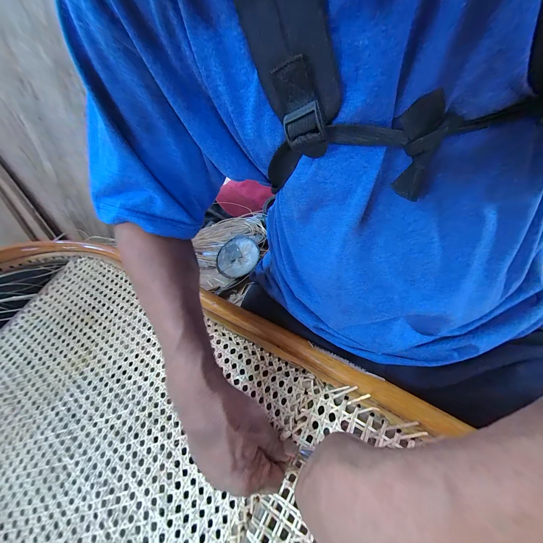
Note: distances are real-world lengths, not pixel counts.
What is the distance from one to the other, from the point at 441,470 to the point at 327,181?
18.9 centimetres

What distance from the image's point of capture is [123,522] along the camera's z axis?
245 mm

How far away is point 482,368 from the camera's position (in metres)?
0.242

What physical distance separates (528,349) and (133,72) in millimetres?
434

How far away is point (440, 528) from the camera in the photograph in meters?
0.087

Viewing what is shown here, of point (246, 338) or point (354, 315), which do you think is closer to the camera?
point (354, 315)

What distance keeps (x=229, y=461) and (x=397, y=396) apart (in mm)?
171

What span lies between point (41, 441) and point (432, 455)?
0.458 m

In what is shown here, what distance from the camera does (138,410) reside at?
0.296 meters

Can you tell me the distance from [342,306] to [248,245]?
1.050 feet

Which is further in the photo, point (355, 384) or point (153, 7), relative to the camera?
point (355, 384)

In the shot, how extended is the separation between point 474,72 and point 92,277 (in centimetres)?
55.6

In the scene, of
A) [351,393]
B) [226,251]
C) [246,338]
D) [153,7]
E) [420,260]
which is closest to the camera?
[153,7]

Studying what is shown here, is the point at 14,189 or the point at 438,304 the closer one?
the point at 438,304

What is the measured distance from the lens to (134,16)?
14.5cm

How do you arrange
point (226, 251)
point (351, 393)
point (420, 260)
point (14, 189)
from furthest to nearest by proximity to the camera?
point (14, 189)
point (226, 251)
point (351, 393)
point (420, 260)

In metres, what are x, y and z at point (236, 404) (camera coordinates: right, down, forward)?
(-0.029, 0.111, 0.192)

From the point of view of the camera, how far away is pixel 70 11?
154 millimetres

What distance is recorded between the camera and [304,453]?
23.1 cm

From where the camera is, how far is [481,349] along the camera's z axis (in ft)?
0.754

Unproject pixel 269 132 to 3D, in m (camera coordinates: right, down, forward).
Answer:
(-0.002, -0.111, 0.183)

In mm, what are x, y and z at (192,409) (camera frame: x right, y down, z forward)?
(-63, 111, 184)

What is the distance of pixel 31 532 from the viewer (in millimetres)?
262
